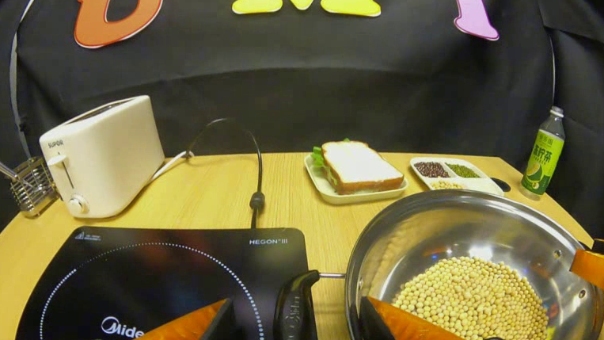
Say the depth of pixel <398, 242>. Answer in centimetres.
19.4 cm.
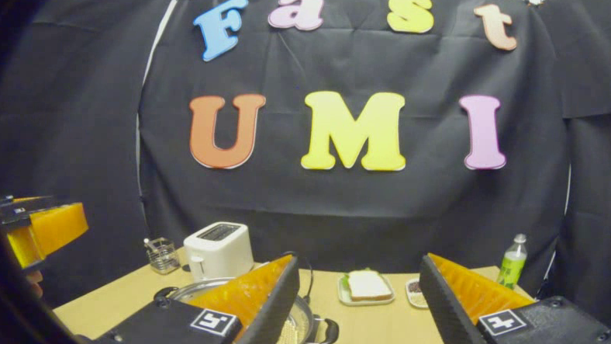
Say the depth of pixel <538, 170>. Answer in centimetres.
63.4 cm.
